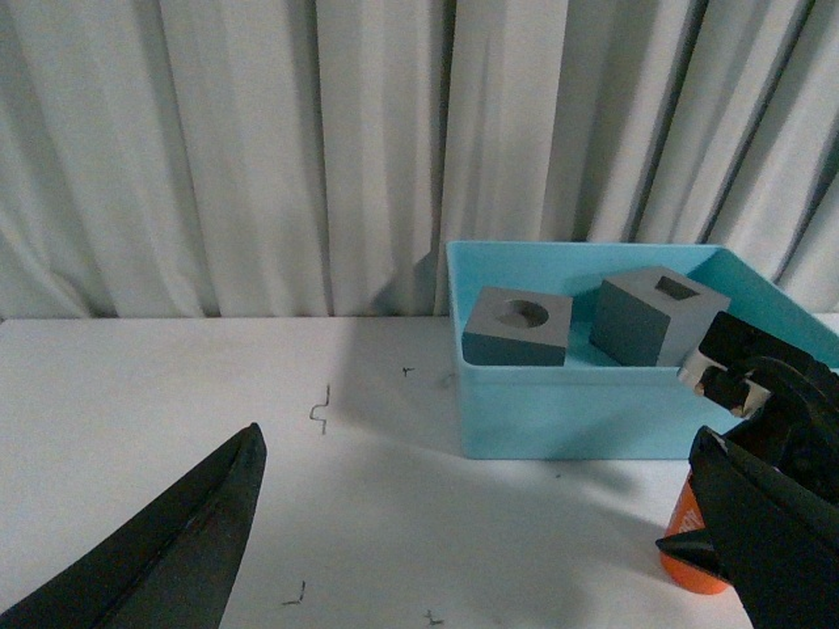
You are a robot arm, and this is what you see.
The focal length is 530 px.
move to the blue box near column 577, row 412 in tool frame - 4.5in to the right; 7.6in down; 9.3in forward
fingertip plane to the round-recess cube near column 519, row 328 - 12.4in
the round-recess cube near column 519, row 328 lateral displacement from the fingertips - 3.1in to the right
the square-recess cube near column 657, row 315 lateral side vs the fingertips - Right
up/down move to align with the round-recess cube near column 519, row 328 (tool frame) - 6.4in down
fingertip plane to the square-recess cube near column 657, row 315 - 13.8in
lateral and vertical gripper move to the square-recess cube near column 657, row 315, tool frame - 8.5in to the right; 6.7in down
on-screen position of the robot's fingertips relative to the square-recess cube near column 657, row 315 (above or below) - Below
